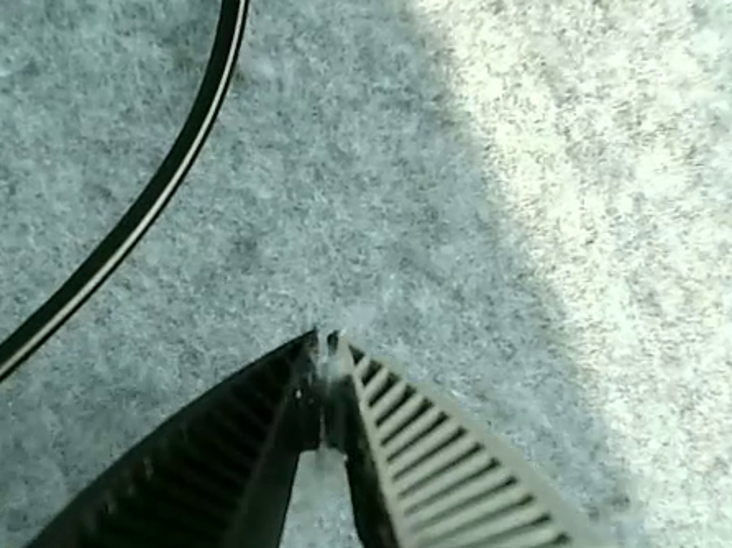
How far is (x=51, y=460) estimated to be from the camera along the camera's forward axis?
0.159m

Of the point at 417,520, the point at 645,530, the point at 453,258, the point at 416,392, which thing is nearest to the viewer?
the point at 417,520

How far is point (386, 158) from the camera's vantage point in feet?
0.487

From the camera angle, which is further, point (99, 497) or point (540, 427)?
point (540, 427)

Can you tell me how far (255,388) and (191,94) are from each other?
58mm

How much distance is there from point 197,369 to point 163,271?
0.023 metres

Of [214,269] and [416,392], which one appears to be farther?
[214,269]

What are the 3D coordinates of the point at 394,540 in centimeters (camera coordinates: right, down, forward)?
(0.3, 3.0, 8.5)

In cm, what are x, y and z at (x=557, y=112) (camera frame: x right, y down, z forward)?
(3.9, -3.3, 15.1)

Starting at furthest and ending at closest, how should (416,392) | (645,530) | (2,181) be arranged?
(645,530)
(2,181)
(416,392)

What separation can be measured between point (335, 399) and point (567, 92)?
0.078 metres

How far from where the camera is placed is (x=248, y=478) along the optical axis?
9.8cm

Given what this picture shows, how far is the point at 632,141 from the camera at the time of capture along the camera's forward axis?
15.6 cm

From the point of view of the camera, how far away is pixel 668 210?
0.163 m

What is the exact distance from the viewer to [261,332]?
15.7cm

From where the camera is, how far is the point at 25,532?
0.164 meters

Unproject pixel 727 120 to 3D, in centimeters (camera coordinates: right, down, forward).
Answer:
(7.6, -3.2, 15.8)

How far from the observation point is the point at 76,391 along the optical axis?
0.154 meters

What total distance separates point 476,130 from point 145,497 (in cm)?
9.5

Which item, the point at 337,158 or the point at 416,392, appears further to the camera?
the point at 337,158

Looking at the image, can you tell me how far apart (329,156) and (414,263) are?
0.030 meters

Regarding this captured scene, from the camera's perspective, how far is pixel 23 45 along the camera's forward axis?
13.0 centimetres

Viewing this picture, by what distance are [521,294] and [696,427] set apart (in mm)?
61
